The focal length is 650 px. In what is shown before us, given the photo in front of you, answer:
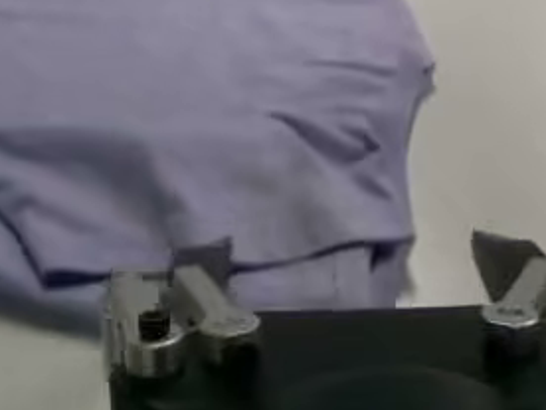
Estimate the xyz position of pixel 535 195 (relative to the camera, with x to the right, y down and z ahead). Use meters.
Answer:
(0.117, -0.004, 0.276)

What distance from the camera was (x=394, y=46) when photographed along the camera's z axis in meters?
0.368

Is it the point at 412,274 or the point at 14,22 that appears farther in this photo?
the point at 14,22

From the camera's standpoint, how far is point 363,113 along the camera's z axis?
320mm

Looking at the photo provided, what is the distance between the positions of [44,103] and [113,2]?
0.114 m

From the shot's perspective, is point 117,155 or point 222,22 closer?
point 117,155

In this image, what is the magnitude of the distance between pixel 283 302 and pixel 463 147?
0.398 ft

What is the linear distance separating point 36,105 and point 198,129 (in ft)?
0.270

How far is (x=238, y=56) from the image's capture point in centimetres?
36.5

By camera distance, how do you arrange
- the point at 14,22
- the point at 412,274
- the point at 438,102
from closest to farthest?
the point at 412,274
the point at 438,102
the point at 14,22

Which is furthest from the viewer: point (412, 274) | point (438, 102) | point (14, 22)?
point (14, 22)

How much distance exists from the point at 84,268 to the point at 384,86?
0.176 meters

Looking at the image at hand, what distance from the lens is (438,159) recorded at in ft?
0.971

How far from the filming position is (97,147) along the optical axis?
29.9 cm

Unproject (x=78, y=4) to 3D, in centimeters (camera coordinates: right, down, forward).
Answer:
(-12.0, -12.5, 41.5)

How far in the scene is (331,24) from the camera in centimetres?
39.1

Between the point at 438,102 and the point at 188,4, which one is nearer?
the point at 438,102

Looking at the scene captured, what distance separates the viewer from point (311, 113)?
321mm

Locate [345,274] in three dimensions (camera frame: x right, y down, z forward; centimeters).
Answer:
(2.8, 2.6, 24.6)

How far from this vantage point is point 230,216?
271 millimetres

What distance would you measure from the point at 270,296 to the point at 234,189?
5.7 centimetres

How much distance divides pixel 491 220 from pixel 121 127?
0.573ft

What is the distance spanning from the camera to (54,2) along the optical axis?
41.8 centimetres
